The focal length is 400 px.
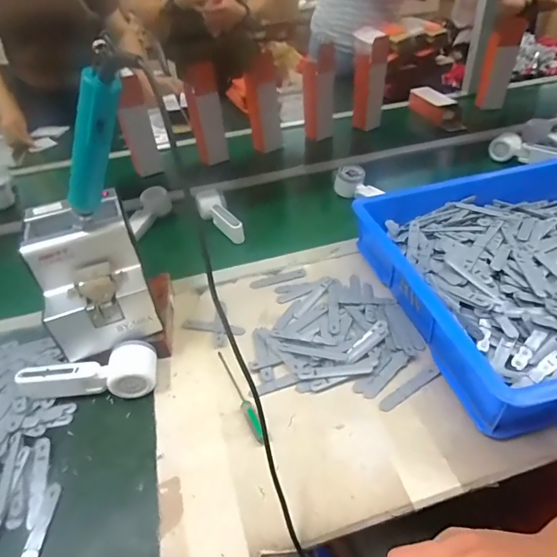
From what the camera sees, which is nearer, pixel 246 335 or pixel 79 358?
pixel 79 358

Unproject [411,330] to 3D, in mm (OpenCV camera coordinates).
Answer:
(184, 72, 549)

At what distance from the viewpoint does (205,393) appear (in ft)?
1.662

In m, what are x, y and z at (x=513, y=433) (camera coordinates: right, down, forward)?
(0.253, 0.167, 0.426)

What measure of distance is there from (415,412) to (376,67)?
3.041 feet

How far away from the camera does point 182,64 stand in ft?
4.895

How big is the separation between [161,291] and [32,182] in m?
0.745

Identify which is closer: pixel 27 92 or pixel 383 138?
pixel 383 138

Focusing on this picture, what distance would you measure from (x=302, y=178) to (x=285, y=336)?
1.618 ft

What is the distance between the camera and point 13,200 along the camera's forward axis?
0.959 m

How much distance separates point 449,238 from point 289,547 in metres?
0.461

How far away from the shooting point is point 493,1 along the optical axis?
57.68 inches

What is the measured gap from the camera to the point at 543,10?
164.7 centimetres

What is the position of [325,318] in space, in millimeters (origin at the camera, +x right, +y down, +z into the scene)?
(68, 57, 576)

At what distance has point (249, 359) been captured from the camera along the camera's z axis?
53.9cm

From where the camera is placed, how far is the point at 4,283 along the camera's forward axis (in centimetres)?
78.1

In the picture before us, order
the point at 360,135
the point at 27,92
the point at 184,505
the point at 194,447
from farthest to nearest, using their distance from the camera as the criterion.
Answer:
the point at 27,92, the point at 360,135, the point at 194,447, the point at 184,505

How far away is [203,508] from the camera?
0.403m

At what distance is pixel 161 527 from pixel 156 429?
4.26 inches

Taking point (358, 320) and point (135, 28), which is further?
point (135, 28)

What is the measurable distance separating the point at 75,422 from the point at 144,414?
8.3 centimetres

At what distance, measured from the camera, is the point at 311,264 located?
674mm

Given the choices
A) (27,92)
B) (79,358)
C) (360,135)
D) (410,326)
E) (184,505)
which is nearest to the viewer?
(184,505)
